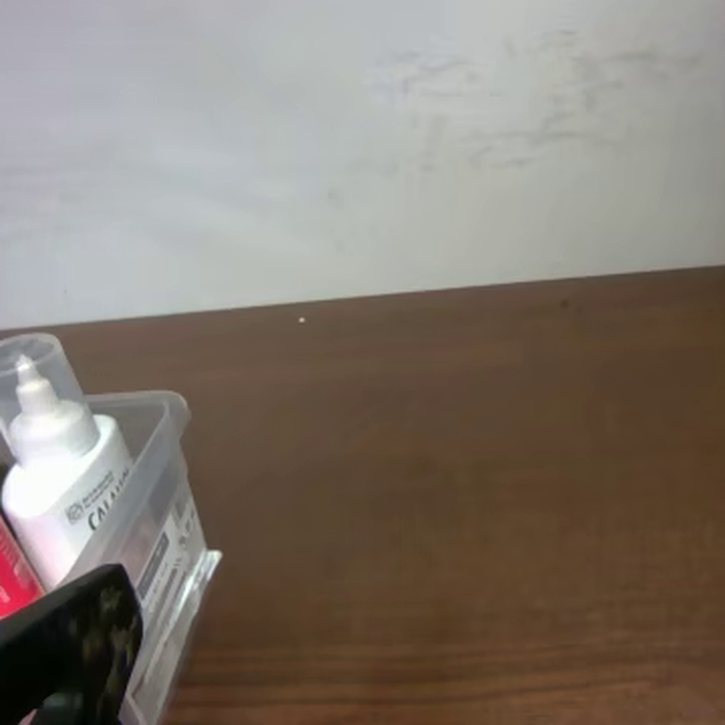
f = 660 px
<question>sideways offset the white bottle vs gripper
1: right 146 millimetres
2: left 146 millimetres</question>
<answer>2</answer>
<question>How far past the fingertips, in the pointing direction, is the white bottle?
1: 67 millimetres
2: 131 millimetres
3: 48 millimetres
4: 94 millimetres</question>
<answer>2</answer>
